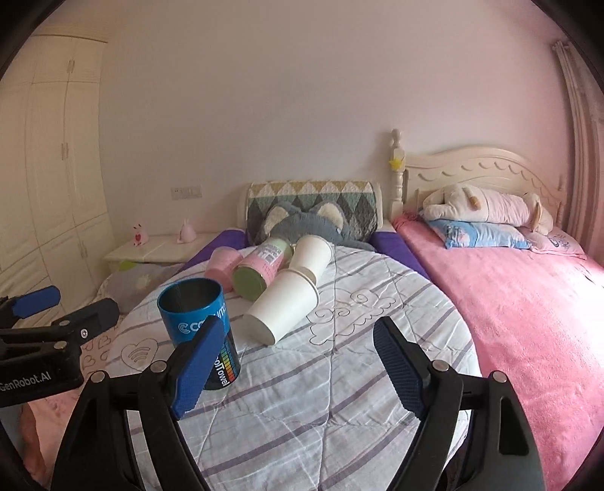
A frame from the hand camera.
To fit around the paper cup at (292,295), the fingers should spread six centimetres.
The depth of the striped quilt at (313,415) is eighteen centimetres.
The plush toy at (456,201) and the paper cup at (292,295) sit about one hundred ten centimetres from each other.
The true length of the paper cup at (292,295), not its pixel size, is ten centimetres.
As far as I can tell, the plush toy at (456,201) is ninety-five centimetres from the camera.
